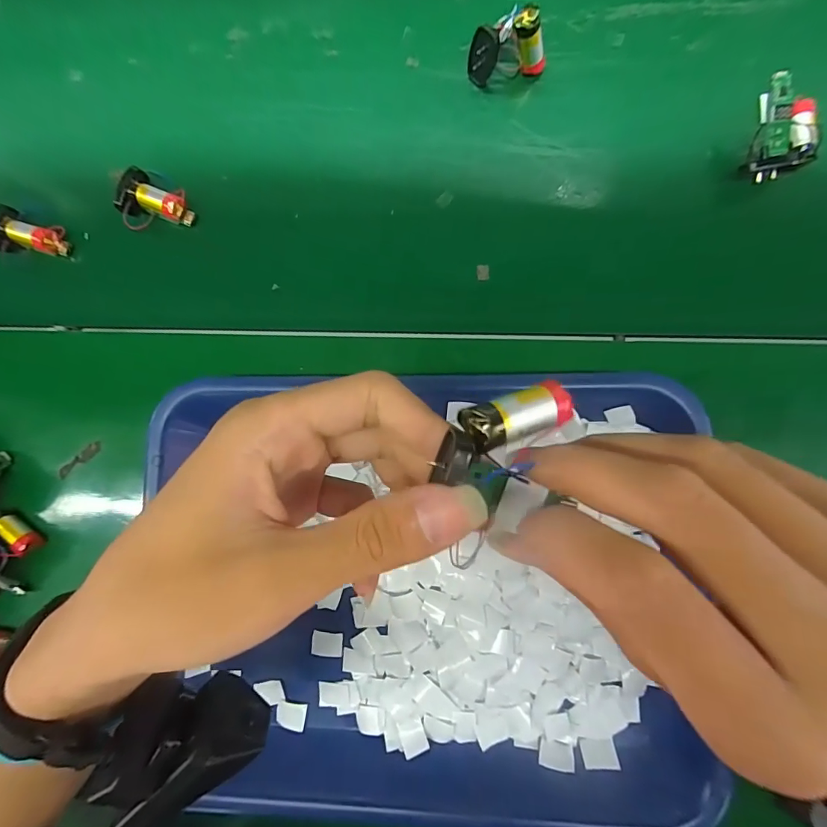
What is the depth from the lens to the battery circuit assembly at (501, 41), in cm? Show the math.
Edges: (527, 3), (527, 78)
Physical size parallel to the image plane ≈ 5.0 cm
Size in the image = 78 - 3 = 75 px
Focal length ≈ 430 px
Distance from the camera = focal length · physical size / size in the image = 430 · 5.0 / 75 = 28.7 cm
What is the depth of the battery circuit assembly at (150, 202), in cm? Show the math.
Edges: (116, 184), (195, 224)
Physical size parallel to the image plane ≈ 6.4 cm
Size in the image = √((195 - 116)² + (224 - 184)²) = 89 px
Distance from the camera = focal length · physical size / size in the image = 430 · 6.4 / 89 = 30.9 cm
